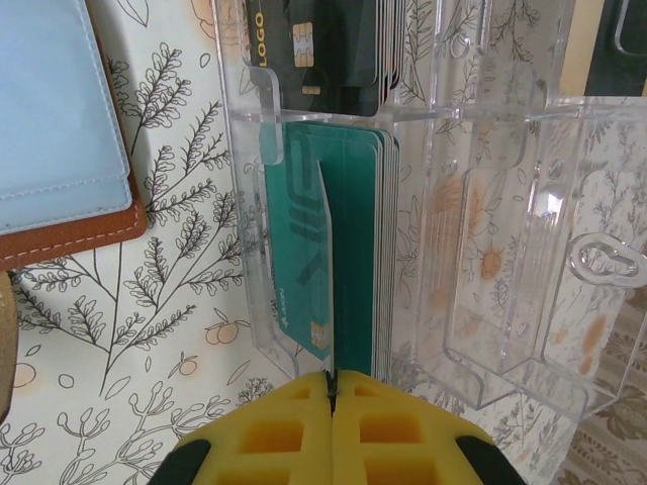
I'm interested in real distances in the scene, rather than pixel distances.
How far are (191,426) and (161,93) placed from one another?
0.14 meters

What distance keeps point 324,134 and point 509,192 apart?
0.518ft

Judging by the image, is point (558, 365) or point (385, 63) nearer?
point (385, 63)

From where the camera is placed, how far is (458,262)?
0.23 m

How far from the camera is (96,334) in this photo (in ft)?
0.45

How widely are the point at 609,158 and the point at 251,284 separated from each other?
0.868 ft

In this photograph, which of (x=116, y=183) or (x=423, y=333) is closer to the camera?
(x=116, y=183)

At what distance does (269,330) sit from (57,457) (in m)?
0.09

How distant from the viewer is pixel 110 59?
0.11 meters

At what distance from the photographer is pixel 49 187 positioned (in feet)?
0.35

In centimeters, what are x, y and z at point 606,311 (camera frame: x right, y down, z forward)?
(26.4, 6.6, 36.8)

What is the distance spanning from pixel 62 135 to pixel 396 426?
108mm

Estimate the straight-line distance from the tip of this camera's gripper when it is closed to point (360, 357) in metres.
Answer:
0.04

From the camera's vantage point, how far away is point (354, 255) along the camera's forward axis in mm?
118

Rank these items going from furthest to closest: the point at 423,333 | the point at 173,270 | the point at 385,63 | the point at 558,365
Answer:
1. the point at 558,365
2. the point at 423,333
3. the point at 173,270
4. the point at 385,63

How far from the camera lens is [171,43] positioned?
0.388ft

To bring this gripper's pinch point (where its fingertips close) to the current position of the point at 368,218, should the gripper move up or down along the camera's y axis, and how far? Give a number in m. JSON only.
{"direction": "up", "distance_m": 0.042}

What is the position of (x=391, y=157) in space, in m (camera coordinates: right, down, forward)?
(0.017, -0.023, 0.105)

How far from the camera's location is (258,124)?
0.14 metres

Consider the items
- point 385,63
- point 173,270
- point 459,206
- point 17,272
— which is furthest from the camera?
point 459,206

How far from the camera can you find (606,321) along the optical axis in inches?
14.84

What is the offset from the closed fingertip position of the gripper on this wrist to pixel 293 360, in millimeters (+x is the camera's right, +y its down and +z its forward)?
(-16, 18, 86)

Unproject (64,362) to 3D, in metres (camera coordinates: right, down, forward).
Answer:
(-0.090, 0.041, 0.133)

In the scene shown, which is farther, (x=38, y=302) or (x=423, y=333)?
(x=423, y=333)

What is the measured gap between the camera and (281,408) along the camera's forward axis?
7.4 centimetres

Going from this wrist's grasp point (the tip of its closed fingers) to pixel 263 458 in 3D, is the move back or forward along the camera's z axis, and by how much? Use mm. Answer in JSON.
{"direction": "back", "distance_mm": 34}

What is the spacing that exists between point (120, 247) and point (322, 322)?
72 millimetres
